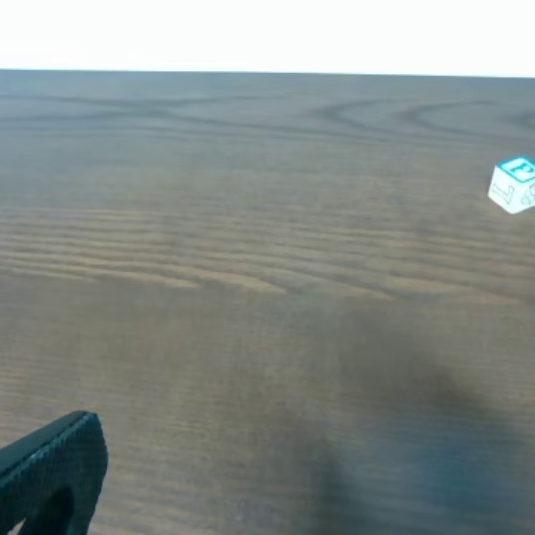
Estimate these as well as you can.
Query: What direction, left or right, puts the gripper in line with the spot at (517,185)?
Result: Right
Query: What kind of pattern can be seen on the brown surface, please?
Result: Wood grain
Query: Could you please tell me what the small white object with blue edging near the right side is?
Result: A letter block
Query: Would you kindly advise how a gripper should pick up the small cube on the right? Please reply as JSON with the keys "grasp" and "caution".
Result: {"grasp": "Close the fingers on two opposite side faces", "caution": "Bring the whole cube into view first and grip gently"}
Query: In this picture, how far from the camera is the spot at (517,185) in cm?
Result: 36.6 cm
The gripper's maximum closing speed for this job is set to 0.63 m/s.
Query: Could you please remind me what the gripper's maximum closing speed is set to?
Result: The gripper's maximum closing speed is set to 0.63 m/s.
